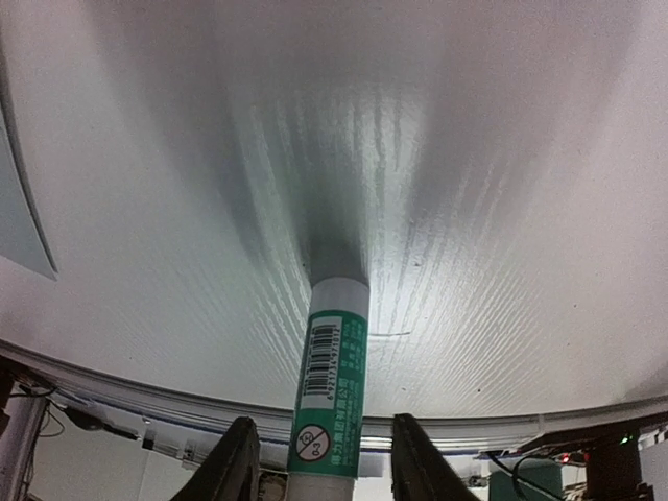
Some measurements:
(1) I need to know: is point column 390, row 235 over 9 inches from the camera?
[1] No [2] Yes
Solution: [1] No
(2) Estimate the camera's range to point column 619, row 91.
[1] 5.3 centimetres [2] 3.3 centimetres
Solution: [1] 5.3 centimetres
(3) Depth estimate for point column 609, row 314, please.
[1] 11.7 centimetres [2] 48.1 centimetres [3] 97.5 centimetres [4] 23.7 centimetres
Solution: [1] 11.7 centimetres
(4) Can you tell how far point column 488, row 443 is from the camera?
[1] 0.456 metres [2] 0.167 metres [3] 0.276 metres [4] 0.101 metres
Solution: [3] 0.276 metres
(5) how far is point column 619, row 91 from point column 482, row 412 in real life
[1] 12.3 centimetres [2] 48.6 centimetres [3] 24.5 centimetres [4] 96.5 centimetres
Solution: [3] 24.5 centimetres
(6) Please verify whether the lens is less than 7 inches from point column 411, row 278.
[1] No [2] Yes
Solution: [2] Yes
